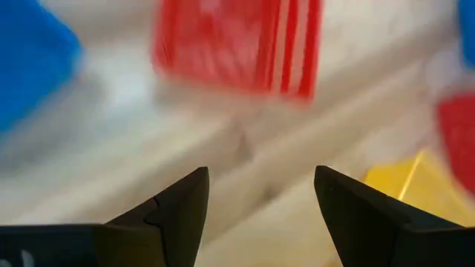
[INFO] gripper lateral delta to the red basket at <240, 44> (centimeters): left by 1
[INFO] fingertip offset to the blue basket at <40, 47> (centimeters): left by 16, up by 6, forward by 9
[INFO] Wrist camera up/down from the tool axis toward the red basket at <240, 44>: up
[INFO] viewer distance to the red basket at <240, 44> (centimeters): 23
